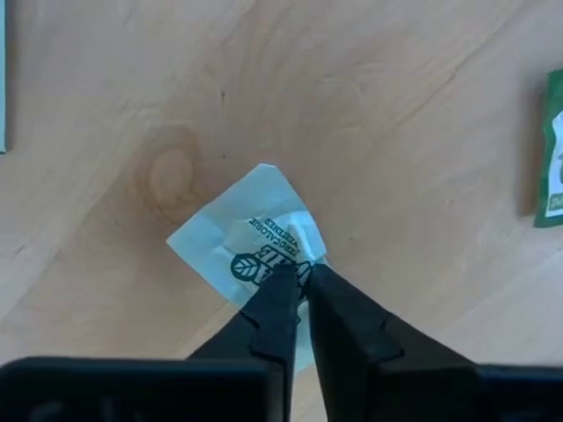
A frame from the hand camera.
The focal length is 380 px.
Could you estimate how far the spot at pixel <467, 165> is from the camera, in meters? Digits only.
0.09
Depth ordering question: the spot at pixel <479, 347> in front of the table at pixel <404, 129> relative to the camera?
no
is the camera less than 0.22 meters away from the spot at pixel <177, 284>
yes
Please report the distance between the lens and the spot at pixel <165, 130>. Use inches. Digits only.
3
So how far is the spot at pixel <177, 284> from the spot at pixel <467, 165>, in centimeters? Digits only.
8
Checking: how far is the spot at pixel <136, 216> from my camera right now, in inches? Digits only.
4
